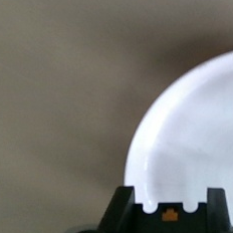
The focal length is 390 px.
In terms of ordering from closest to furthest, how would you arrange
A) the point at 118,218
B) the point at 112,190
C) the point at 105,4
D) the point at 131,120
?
the point at 118,218
the point at 105,4
the point at 131,120
the point at 112,190

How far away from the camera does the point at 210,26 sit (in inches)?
8.76

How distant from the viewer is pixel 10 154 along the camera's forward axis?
0.29 metres

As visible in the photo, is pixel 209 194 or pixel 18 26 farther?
pixel 18 26

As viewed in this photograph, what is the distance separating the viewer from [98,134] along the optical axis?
267 mm

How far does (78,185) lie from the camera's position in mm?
284

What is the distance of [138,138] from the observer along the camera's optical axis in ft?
0.81

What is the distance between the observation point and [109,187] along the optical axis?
10.94 inches

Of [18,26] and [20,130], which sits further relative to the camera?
[20,130]

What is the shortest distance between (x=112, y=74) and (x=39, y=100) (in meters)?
0.05

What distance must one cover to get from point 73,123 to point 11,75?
0.05 m

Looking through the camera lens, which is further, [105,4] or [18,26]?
[18,26]

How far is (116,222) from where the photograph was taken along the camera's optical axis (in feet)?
0.45

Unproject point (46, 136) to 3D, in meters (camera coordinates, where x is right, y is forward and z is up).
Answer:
(-0.045, 0.278, -0.013)

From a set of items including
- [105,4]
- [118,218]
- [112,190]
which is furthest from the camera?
[112,190]

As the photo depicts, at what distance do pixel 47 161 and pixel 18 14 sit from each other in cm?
9.9

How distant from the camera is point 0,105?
0.919ft

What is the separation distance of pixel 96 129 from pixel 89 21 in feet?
0.23

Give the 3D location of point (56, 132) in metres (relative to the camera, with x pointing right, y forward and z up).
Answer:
(-0.038, 0.275, -0.010)

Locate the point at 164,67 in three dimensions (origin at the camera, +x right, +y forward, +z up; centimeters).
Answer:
(2.9, 23.9, 3.0)

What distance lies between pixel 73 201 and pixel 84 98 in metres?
0.08

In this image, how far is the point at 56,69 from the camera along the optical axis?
0.26 m

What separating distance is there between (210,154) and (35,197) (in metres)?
0.13
